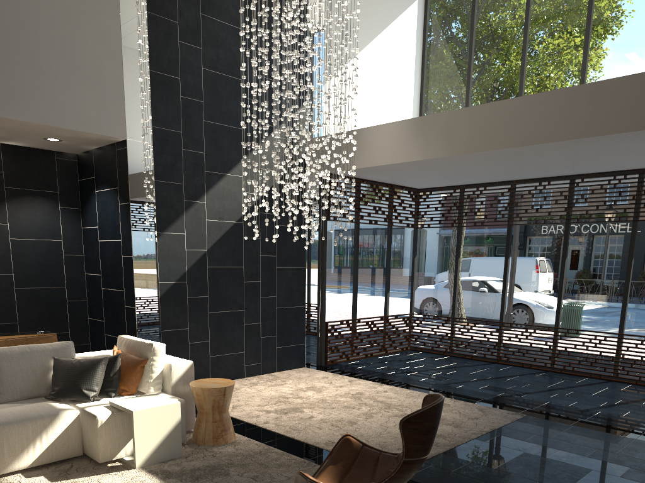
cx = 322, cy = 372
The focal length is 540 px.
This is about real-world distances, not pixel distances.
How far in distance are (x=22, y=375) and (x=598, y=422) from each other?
5.41m

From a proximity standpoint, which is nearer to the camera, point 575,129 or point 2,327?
point 575,129

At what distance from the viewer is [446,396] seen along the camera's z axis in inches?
258

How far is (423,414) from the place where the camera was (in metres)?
2.63

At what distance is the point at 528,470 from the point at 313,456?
1.70m

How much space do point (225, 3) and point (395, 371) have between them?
16.6ft

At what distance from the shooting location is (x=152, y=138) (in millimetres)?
5897

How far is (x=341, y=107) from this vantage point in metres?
6.11

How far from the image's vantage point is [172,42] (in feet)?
19.3

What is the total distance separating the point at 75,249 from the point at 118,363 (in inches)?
115

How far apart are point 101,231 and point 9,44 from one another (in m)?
2.02

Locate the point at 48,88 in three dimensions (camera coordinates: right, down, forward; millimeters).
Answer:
(-2579, -2669, 5106)

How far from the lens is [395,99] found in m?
8.63

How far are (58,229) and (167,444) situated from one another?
379 centimetres

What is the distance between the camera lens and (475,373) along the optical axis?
789 centimetres

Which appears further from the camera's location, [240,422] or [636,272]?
[636,272]

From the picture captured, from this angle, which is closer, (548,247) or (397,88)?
(548,247)

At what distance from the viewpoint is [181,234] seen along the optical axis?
6.32 m

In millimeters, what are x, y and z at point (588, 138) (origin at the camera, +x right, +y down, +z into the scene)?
(2597, -2284, 5299)

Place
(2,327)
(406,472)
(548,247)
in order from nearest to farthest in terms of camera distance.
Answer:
1. (406,472)
2. (2,327)
3. (548,247)

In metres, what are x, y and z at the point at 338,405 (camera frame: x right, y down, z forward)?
(0.18, 0.38, 6.01)

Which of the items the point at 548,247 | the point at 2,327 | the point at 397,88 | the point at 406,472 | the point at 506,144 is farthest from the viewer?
the point at 397,88

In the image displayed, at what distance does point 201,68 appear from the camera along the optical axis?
6183 millimetres
